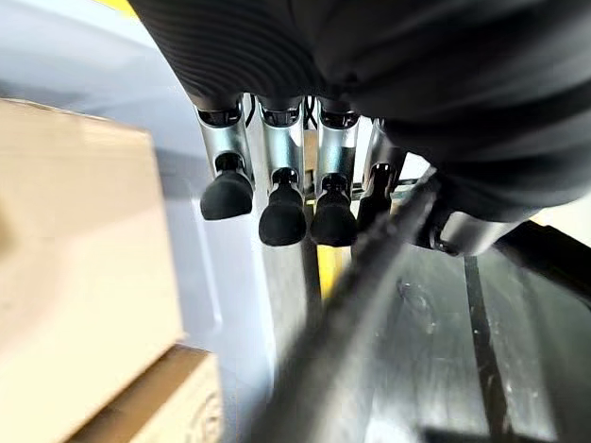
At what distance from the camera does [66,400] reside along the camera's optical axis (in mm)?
240

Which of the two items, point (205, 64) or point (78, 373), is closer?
point (205, 64)

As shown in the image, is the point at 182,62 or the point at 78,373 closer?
the point at 182,62

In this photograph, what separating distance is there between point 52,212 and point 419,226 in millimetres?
262

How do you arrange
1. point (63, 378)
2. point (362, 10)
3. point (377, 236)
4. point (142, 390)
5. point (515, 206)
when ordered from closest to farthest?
1. point (362, 10)
2. point (515, 206)
3. point (377, 236)
4. point (63, 378)
5. point (142, 390)

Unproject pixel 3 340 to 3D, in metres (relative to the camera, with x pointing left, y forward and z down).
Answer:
(0.197, 0.198, 0.080)

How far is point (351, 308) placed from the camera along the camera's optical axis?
7.0 cm

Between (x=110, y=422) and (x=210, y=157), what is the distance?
298 millimetres

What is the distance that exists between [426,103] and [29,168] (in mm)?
266

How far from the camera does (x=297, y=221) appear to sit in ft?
0.438

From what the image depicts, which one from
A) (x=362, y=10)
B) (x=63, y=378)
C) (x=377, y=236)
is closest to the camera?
(x=362, y=10)

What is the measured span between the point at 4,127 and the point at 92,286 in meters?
0.137

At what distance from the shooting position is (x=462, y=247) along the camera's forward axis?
98 millimetres

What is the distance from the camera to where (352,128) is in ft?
0.428

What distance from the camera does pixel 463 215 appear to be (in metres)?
0.089

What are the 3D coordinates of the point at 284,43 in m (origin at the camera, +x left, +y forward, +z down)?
(0.002, 0.068, -0.039)

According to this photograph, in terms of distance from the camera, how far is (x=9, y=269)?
205mm

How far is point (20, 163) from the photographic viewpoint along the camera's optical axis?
0.210 metres

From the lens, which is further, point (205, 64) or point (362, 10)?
point (205, 64)

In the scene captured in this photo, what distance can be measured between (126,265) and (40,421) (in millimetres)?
137

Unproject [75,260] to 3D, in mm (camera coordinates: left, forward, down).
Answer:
(183, 251, 33)

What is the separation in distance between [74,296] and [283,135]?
0.771 feet

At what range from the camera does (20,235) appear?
0.693ft
